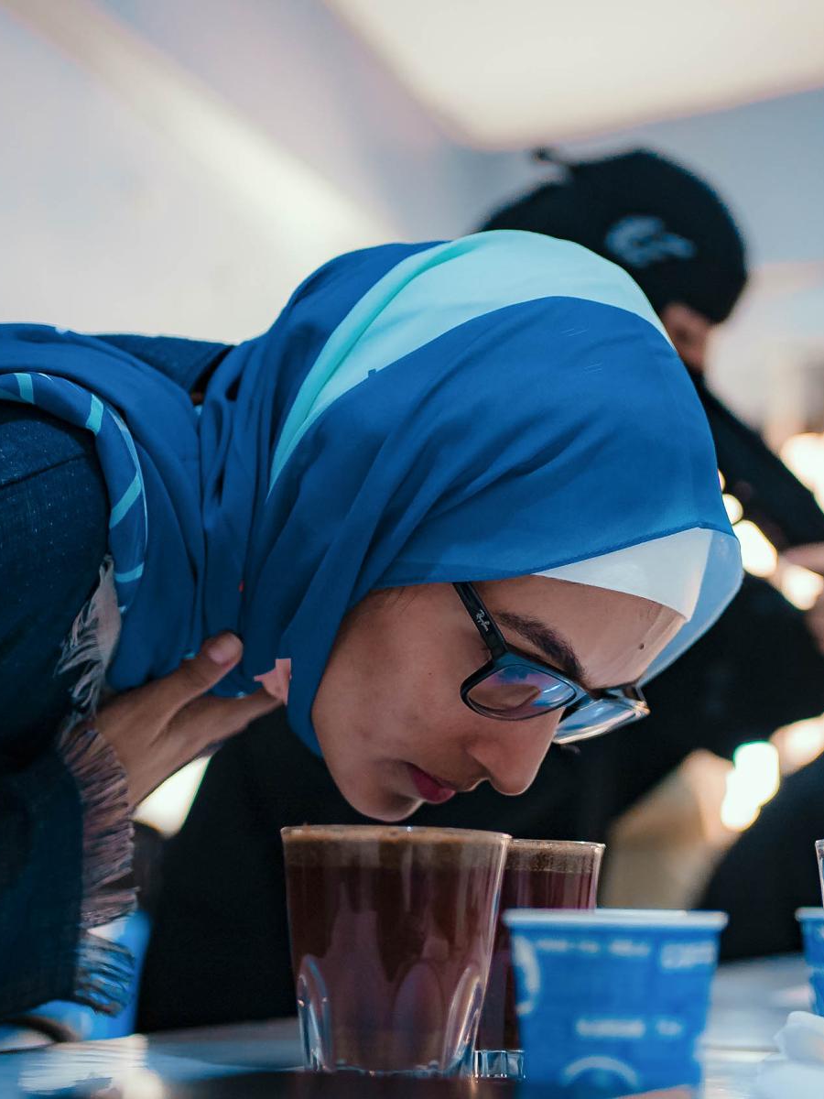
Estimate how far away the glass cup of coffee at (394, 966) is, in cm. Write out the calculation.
Endpoints: (394, 827), (394, 1075)
True size ~ 10.5 cm
Apparent size = 1075 - 827 = 248 px
Focal length ~ 1350 px
Depth = focal length * true size / apparent size = 1350 * 10.5 / 248 = 57.2 cm
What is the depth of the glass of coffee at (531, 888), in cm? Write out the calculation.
Endpoints: (555, 841), (518, 1078)
True size ~ 11.9 cm
Apparent size = sqrt((555 - 518)**2 + (1078 - 841)**2) = 240 px
Depth = focal length * true size / apparent size = 1350 * 11.9 / 240 = 66.9 cm
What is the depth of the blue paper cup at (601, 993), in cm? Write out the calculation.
Endpoints: (504, 922), (725, 922)
True size ~ 8.6 cm
Apparent size = 725 - 504 = 221 px
Depth = focal length * true size / apparent size = 1350 * 8.6 / 221 = 52.5 cm
